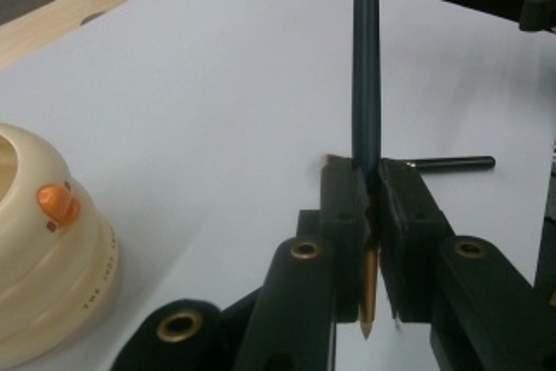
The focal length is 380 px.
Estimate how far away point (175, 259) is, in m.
0.252
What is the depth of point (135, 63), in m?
0.375
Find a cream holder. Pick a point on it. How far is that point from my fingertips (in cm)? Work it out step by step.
Where the fingertips would meet: at (363, 191), depth ≈ 11.4 cm
Cream holder: at (40, 255), depth ≈ 17.0 cm
Ahead = object depth - fingertip depth = 17.0 - 11.4 = 5.6 cm
Right of the fingertips ≈ -14.2 cm
Down from the fingertips ≈ 3.3 cm
Straight-line distance = √(ahead² + right² + down²) = √(5.6² + (-14.2)² + 3.3²) = 15.6 cm
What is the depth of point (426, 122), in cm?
35.7
